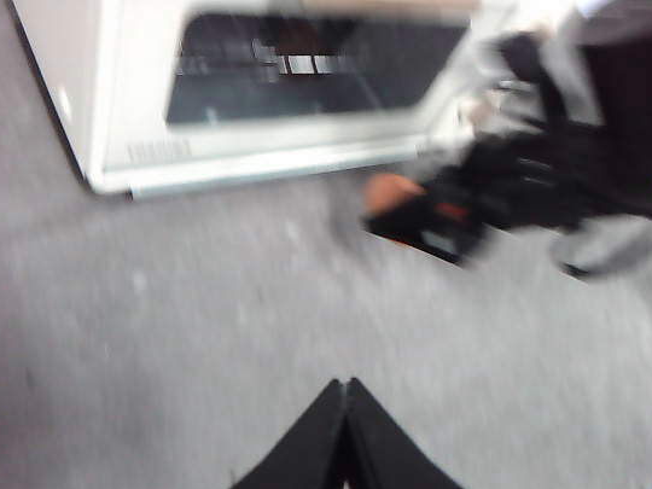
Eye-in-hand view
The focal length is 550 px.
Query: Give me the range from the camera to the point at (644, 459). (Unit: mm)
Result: 438
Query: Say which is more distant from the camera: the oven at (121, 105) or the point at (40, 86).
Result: point at (40, 86)
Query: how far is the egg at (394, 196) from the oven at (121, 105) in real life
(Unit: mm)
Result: 184
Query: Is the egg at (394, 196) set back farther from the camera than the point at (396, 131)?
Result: No.
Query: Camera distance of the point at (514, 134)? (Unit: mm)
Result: 346
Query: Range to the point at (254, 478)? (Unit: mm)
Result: 81
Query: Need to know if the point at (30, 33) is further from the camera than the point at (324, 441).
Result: Yes.
